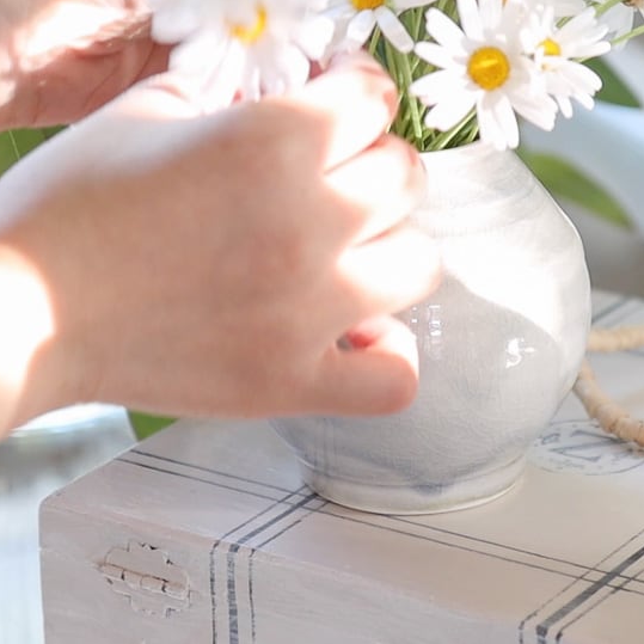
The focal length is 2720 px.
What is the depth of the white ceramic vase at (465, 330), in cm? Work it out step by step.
Edge pixels: (515, 153), (321, 496)
Actual span ≈ 13.1 cm
Apparent span = sqrt((515 - 321)^2 + (496 - 153)^2) = 394 px
Depth = focal length * actual span / apparent span = 2720 * 13.1 / 394 = 90.4 cm
